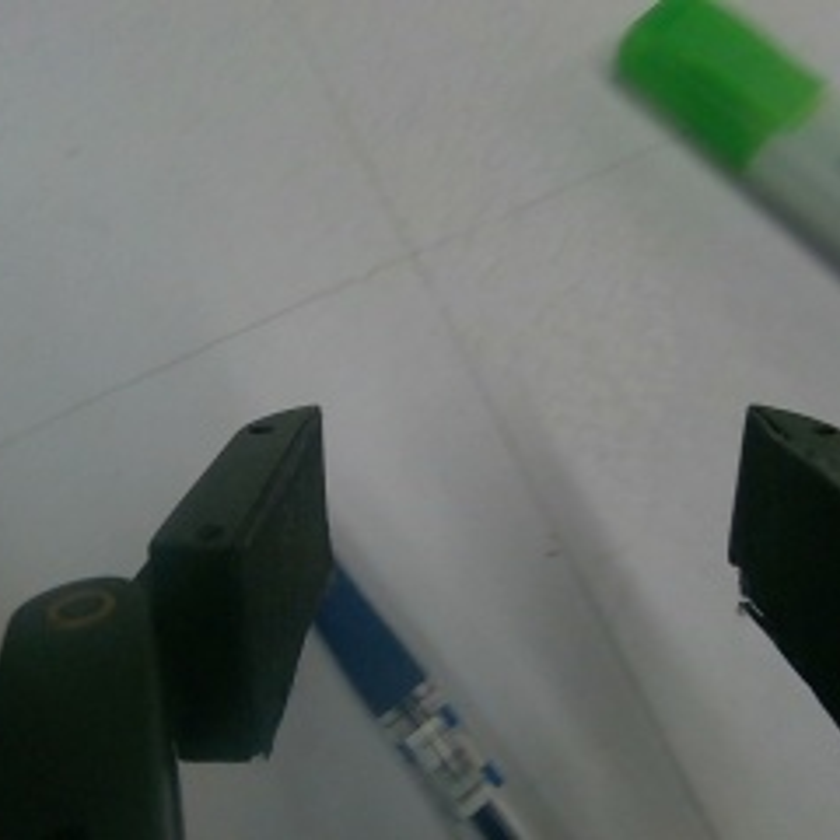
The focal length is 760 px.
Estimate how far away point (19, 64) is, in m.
0.180
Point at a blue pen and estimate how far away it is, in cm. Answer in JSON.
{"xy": [411, 708], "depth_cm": 13.3}
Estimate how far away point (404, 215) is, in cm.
16.9
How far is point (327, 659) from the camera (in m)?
0.146
